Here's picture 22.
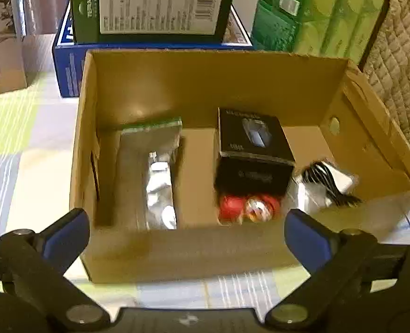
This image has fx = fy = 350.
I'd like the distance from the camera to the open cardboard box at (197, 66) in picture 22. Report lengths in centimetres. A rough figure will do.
~39 centimeters.

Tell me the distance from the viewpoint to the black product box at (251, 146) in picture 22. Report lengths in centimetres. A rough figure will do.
~36 centimeters.

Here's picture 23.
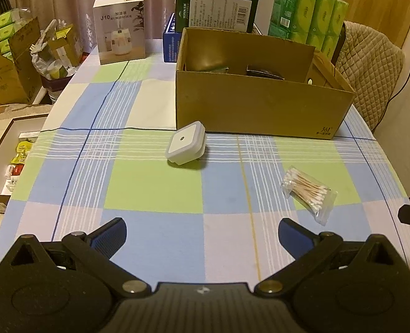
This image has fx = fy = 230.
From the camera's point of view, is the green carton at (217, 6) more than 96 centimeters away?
No.

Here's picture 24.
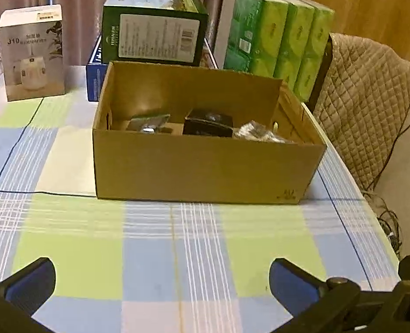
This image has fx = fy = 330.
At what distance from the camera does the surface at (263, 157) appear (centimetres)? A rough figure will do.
~45 centimeters.

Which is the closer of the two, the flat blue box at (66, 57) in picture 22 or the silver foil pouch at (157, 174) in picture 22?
The silver foil pouch.

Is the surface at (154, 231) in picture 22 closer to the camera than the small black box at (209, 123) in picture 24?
Yes.

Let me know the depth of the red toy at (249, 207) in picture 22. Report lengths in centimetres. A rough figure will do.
~36 centimeters.

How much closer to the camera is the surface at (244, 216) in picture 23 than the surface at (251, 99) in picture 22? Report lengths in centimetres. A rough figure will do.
12 centimeters.

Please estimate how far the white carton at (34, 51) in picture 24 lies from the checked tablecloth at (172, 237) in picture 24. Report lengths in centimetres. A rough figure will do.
~46 centimeters.

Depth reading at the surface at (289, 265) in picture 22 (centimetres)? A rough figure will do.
~36 centimeters.

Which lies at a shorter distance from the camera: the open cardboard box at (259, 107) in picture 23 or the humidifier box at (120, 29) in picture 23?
The open cardboard box.

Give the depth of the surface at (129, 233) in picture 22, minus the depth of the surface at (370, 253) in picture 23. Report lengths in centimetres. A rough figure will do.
17 centimeters.

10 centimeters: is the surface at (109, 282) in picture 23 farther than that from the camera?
No.

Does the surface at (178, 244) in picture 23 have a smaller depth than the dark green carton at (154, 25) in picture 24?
Yes.

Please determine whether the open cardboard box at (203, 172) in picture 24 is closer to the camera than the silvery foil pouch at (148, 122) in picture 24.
Yes.

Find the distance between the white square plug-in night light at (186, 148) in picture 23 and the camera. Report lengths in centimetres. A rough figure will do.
~34 centimeters.

